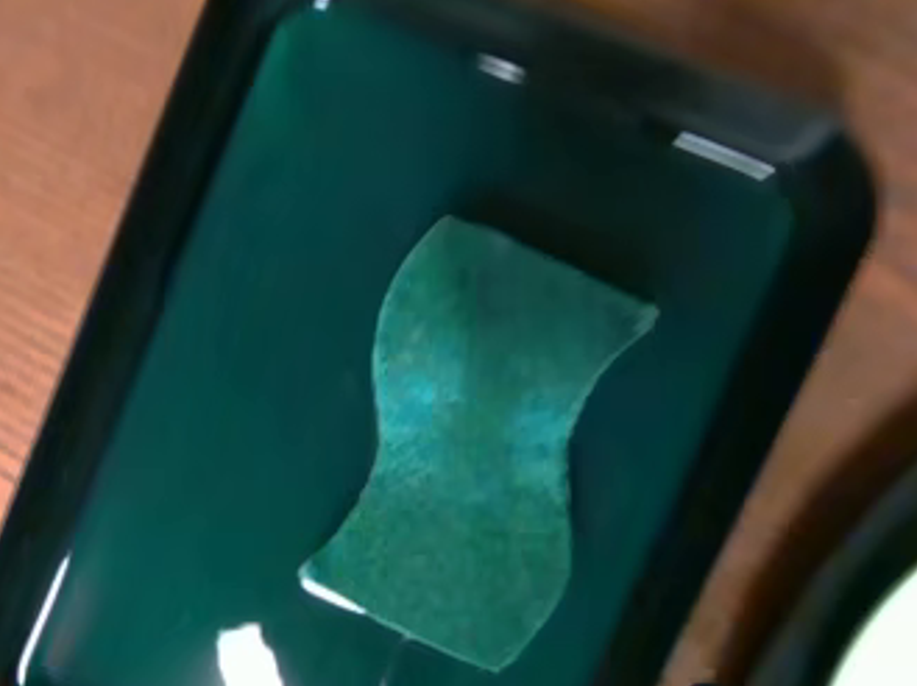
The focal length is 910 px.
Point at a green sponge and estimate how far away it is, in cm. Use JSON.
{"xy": [505, 327], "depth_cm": 24.9}
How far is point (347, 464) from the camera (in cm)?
28.6
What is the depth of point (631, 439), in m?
0.275
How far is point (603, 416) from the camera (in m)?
0.276
